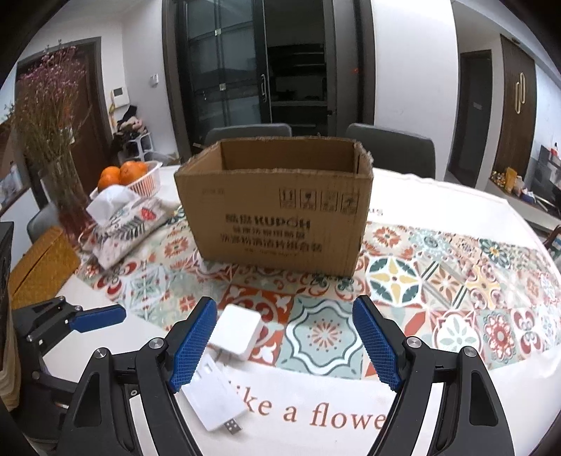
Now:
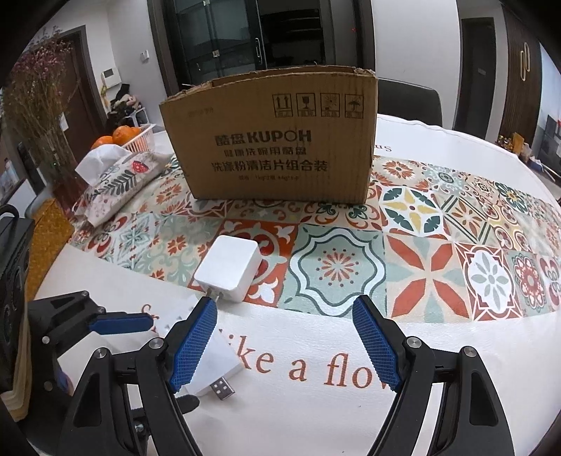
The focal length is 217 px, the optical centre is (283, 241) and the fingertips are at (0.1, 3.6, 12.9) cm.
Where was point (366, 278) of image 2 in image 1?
[347, 345]
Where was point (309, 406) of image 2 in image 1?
[298, 439]
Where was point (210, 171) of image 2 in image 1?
[218, 240]
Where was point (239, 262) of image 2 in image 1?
[246, 331]
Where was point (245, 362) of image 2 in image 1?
[250, 406]
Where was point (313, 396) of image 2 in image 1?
[301, 433]
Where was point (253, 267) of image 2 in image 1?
[256, 333]
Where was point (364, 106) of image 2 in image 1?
[358, 203]
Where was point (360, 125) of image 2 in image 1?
[353, 219]
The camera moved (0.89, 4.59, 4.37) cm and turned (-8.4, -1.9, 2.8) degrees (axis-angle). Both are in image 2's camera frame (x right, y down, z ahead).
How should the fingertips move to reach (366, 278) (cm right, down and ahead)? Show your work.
Match in image 1: (347, 345)
Lens distortion: too large to triangulate
Depth by eye ≈ 17.8 cm
Right of the camera ≈ 7.3 cm
Down from the camera ≈ 3.2 cm
Offset = (right, down, depth) − fingertips = (7.3, 3.2, 17.8) − (0.1, 3.6, 12.9) = (7.2, -0.4, 4.9) cm
Would closing now pinch that exact spot? no
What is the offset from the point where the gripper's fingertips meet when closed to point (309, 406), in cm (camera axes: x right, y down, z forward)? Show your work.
Match in image 1: (298, 439)
Lens distortion: too large to triangulate
Depth by eye ≈ 11.5 cm
Right of the camera ≈ 1.8 cm
Down from the camera ≈ 11.2 cm
Offset = (right, down, depth) − fingertips = (1.8, 11.2, 11.5) − (0.1, 3.6, 12.9) = (1.7, 7.6, -1.4) cm
Would closing now pinch that exact spot? no
